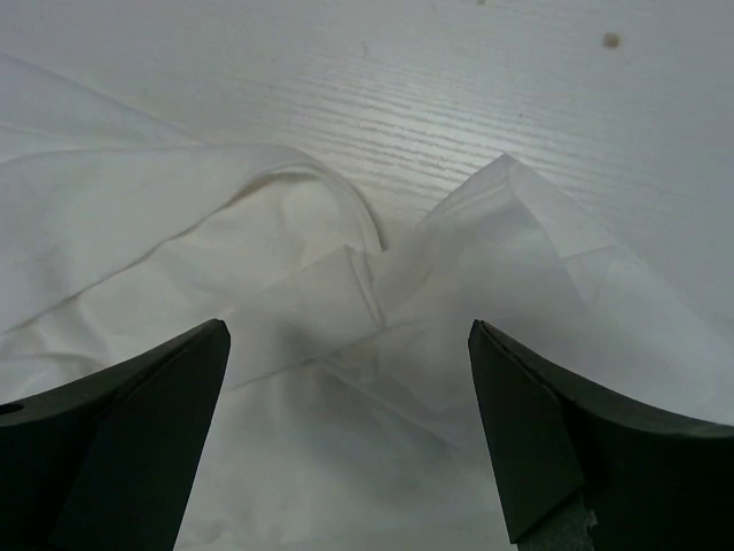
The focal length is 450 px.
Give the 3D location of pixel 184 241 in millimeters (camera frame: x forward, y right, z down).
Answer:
(212, -87, -19)

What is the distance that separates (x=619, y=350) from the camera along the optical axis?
7.66 inches

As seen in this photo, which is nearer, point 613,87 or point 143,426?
point 143,426

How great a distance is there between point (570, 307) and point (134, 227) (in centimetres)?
20.4

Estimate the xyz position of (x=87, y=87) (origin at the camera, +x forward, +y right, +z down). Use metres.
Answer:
(0.222, -0.140, -0.097)

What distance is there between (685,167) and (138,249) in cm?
24.5

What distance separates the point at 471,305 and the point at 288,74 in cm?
13.5

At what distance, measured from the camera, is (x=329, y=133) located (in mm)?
206

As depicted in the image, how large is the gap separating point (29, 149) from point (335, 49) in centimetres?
15.4

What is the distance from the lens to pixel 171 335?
0.226 m

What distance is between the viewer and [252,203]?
0.208 meters

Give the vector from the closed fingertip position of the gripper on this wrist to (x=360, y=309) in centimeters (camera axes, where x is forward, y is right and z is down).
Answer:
(5.8, 0.3, -0.4)

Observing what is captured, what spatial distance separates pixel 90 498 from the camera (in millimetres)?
76

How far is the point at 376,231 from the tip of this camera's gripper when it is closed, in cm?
6.9

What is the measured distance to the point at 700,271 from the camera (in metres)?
0.187

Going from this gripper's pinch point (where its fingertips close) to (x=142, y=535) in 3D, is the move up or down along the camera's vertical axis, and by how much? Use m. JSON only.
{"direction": "down", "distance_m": 0.037}

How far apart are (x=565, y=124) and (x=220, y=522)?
0.866ft

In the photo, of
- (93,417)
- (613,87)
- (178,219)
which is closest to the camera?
(93,417)

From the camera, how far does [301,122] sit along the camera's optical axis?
0.208 meters

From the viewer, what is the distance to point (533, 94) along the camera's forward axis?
0.619 ft

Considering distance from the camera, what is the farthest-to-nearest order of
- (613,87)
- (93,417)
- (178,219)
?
(178,219) > (613,87) > (93,417)

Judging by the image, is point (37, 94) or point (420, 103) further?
point (37, 94)

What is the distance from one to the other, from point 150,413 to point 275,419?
0.135 m

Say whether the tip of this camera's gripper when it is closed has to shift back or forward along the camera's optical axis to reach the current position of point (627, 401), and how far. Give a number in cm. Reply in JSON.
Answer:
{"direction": "back", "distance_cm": 6.4}

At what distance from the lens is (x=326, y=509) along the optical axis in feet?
0.758

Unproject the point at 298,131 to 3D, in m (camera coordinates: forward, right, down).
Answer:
(0.208, -0.032, -0.070)

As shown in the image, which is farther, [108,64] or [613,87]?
[108,64]
